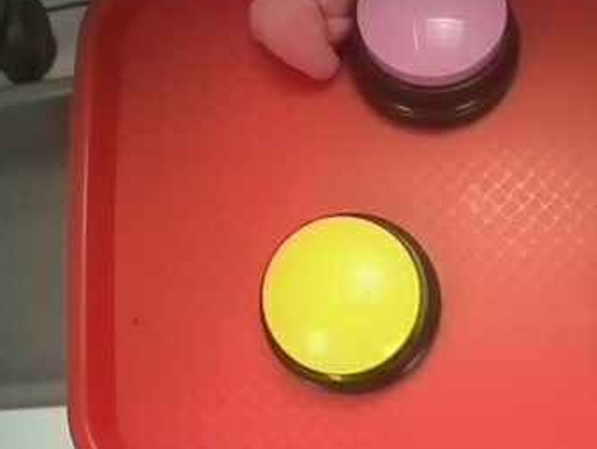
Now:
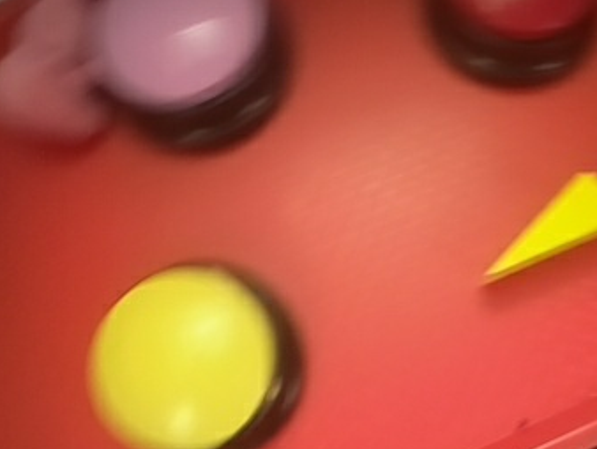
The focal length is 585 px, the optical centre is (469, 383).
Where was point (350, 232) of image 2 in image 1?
[513, 239]
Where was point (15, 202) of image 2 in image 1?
[238, 109]
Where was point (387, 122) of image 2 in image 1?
[577, 158]
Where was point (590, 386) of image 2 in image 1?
out of view
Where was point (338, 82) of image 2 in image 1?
[548, 109]
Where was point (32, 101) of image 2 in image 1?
[291, 32]
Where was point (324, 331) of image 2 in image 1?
[459, 315]
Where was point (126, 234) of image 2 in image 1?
[324, 172]
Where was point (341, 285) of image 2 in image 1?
[489, 281]
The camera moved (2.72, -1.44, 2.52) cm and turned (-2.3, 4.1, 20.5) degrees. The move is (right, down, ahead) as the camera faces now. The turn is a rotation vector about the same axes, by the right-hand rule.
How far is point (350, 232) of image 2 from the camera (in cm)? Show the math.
Match in image 1: (513, 239)
Lens distortion: small
Corrected for the turn = (513, 239) rotated by (2.3, -4.1, -20.5) degrees = (414, 215)
Parallax in x = 414 − 350 = 64 px
Pixels from centre = 414 − 469 = -55 px
Depth = (focal length × move right − pixels from centre × move ahead) ÷ parallax = (585 × 2.72 − (-55) × 2.52) ÷ 64 = (1591.2 − (-138.6)) ÷ 64 = 1729.8 ÷ 64 = 27.0 cm
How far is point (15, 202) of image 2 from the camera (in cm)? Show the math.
Match in image 1: (238, 109)
Lens distortion: too large to triangulate
Depth ≈ 25.6 cm
